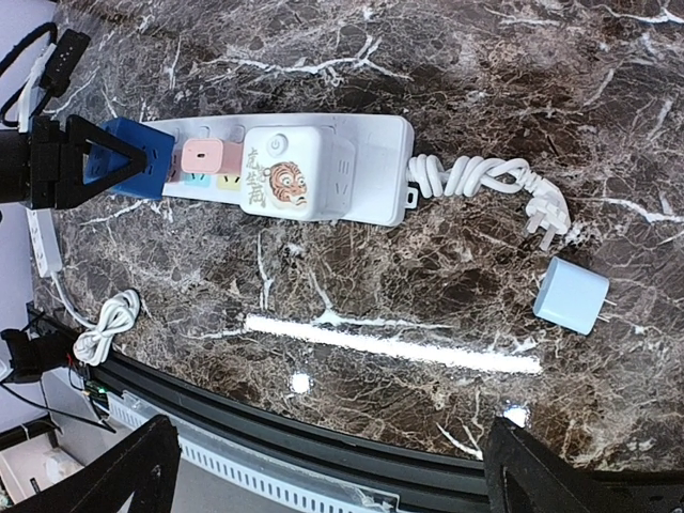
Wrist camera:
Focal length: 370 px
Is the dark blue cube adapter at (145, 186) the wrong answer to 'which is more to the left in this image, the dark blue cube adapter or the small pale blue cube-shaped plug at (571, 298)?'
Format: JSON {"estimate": "no"}
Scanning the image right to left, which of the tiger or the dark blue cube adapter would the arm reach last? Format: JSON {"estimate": "the dark blue cube adapter"}
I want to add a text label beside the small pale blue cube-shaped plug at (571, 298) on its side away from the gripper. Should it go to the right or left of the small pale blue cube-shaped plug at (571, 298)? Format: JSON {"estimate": "right"}
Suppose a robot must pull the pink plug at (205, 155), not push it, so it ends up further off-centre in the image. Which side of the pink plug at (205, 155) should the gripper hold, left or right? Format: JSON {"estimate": "left"}
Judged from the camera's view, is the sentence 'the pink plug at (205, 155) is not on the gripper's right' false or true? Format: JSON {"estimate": "true"}
